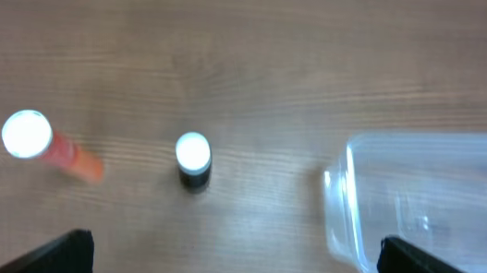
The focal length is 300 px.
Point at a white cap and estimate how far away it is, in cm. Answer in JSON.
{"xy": [27, 131], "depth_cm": 23.3}
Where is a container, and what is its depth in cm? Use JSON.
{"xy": [432, 187], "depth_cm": 38.1}
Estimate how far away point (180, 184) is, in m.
0.360
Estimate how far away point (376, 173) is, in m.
0.382
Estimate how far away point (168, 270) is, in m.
0.330
